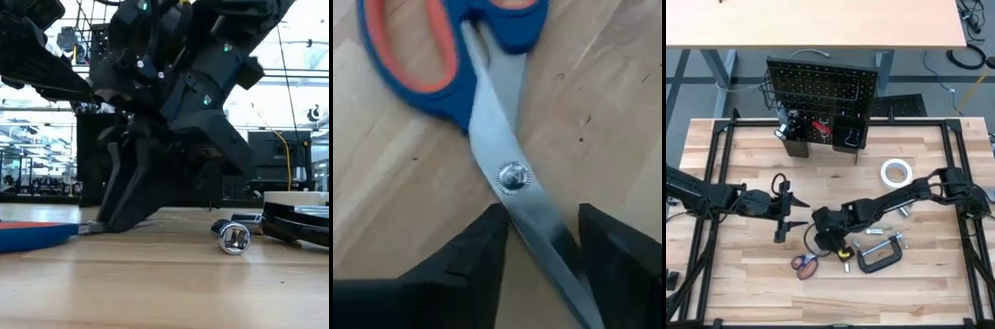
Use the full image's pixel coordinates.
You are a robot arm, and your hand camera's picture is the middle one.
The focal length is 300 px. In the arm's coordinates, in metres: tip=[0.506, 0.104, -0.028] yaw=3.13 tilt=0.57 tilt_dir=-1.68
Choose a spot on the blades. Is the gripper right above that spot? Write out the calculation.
Blades: at (531, 215)
Going straight down, the gripper lands at: (539, 215)
Gap right in the image ≈ -0.003 m
Gap up in the image ≈ 0.000 m
Image right, in the arm's axes = (cos(yaw), sin(yaw)) = (cos(3.13), sin(3.13)) = (-1.000, 0.012)
Image up, in the arm's axes = (-sin(yaw), cos(yaw)) = (-0.012, -1.000)
Move = gap right * image right + gap up * image up = -0.003 * (-1.000, 0.012) + 0.000 * (-0.012, -1.000) = (0.003, 0.000) m
Goal = tip + move = (0.506, 0.104) + (0.003, 0.000) = (0.509, 0.104) m
Length of the move = sqrt(0.003^2 + 0.000^2) = 0.003 m
Lined up (within 0.02 m)? 0.003 < 0.02, so yes
